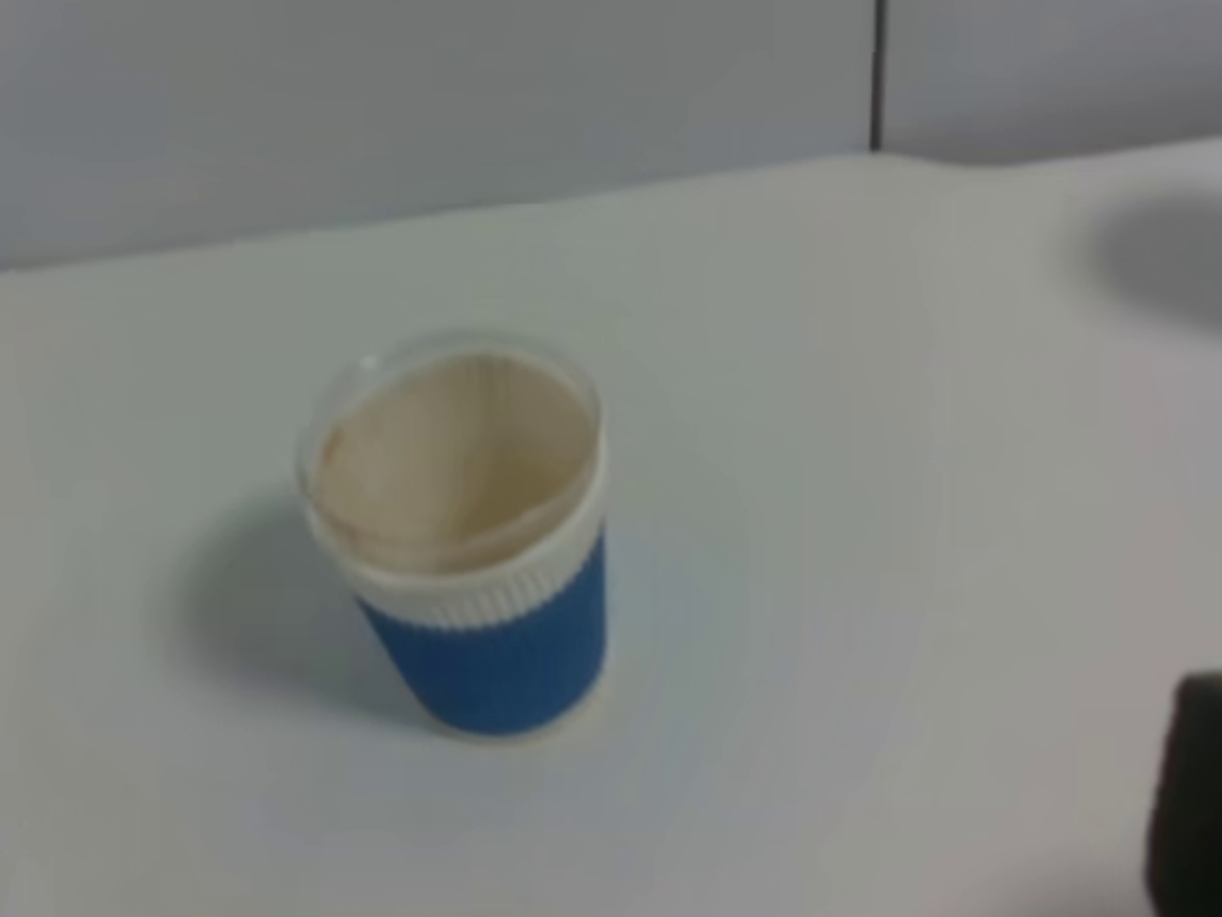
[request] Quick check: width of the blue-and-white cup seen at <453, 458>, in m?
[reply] approximately 0.063 m
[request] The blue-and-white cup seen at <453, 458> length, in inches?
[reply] approximately 3.9 in
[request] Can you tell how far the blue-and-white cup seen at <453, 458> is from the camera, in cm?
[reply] approximately 34.3 cm
